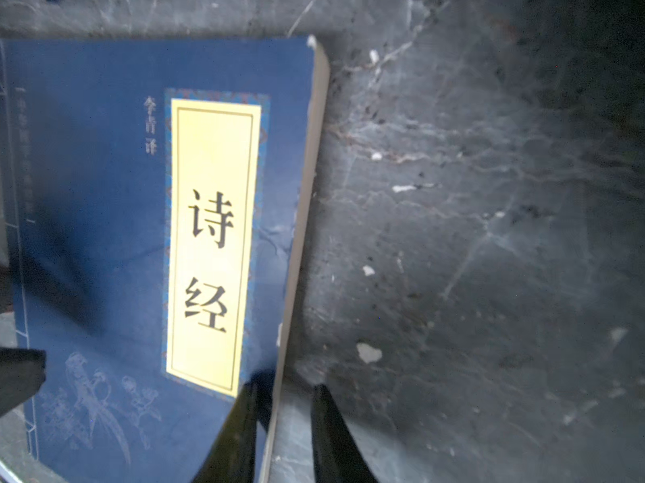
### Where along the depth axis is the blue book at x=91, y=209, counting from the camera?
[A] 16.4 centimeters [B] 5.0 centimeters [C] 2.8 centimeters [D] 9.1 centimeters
[D] 9.1 centimeters

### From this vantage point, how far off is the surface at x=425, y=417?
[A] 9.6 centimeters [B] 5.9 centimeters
[A] 9.6 centimeters

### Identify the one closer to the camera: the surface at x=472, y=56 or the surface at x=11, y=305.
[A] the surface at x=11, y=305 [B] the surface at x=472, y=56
[B] the surface at x=472, y=56

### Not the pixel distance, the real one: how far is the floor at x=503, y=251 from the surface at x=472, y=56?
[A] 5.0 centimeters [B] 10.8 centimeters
[A] 5.0 centimeters

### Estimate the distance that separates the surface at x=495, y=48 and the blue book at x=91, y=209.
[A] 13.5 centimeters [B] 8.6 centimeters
[A] 13.5 centimeters

